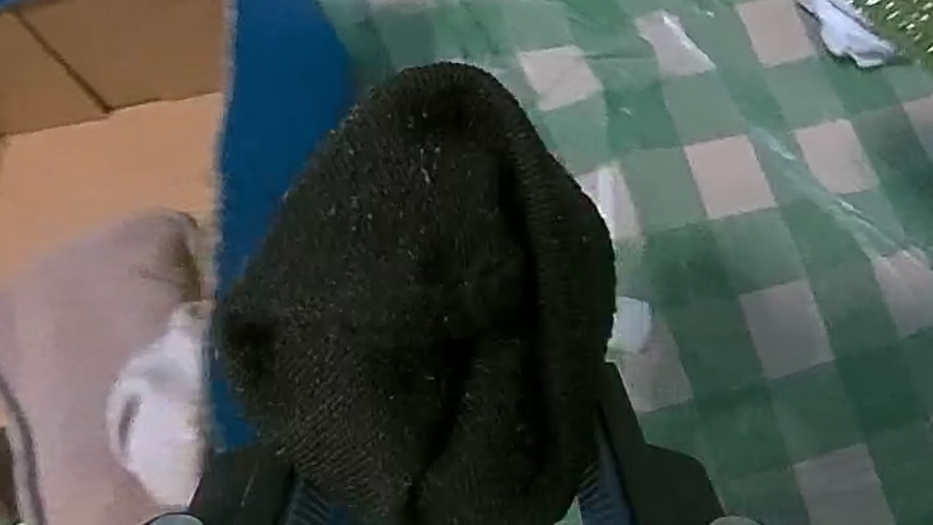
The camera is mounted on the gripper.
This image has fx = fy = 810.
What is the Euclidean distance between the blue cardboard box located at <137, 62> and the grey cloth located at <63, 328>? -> Somewhere around 4.9 inches.
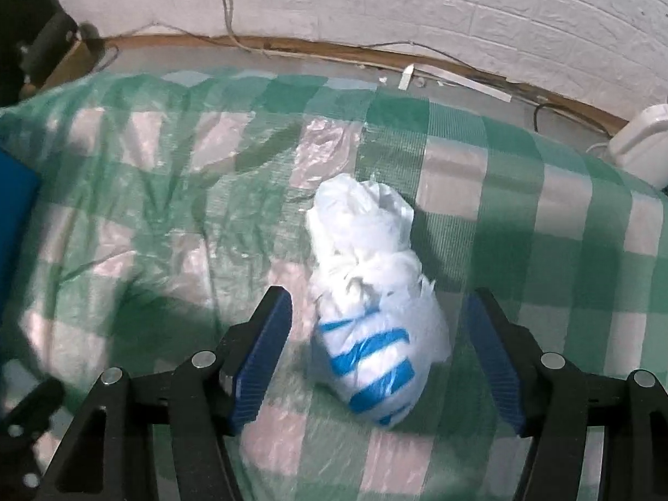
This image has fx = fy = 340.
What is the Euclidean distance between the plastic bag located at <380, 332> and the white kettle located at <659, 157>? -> Somewhere around 22.7 inches.
